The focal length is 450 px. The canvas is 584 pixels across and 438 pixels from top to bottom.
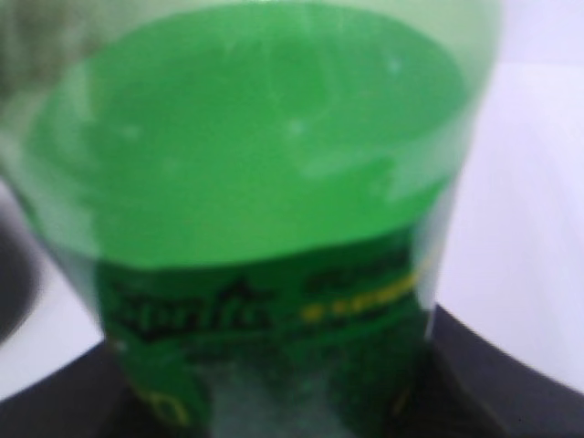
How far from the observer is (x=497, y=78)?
31.1 cm

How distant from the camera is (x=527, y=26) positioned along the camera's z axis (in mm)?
342

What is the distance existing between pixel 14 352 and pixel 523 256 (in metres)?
0.216

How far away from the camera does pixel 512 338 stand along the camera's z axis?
0.174 m

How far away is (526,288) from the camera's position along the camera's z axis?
0.189 metres

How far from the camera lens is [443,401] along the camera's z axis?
0.067 m

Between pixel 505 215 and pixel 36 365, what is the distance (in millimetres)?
214

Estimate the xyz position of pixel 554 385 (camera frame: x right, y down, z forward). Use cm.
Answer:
(3.8, 2.7, 6.6)

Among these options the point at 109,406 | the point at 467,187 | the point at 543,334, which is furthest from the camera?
the point at 467,187

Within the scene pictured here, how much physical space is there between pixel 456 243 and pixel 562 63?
200 millimetres

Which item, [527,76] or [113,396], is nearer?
[113,396]

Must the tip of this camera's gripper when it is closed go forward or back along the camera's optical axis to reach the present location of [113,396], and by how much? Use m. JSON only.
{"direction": "back", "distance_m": 0.056}

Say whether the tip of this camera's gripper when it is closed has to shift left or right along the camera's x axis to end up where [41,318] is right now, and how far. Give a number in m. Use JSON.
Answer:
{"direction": "left", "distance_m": 0.104}

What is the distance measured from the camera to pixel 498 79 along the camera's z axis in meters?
0.310

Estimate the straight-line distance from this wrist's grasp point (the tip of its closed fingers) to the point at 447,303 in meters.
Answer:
0.093

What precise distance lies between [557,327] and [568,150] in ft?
0.391

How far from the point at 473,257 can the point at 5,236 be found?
20.9 centimetres

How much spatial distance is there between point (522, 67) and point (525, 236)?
6.53 inches

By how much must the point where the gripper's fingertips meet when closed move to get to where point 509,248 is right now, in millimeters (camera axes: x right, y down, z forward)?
(99, -4, 83)

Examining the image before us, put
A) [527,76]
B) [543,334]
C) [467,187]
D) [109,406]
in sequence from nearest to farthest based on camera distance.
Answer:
[109,406], [543,334], [467,187], [527,76]

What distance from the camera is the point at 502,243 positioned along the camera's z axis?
0.207m

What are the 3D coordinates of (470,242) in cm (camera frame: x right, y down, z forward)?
(8.1, 1.8, 20.8)

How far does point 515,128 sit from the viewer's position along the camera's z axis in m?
0.268

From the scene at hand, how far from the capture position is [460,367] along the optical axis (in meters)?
0.071

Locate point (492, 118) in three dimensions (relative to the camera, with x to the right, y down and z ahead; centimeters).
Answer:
(12.1, -5.2, 27.6)

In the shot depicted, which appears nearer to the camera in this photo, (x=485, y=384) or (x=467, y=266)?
(x=485, y=384)

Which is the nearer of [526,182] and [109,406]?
[109,406]
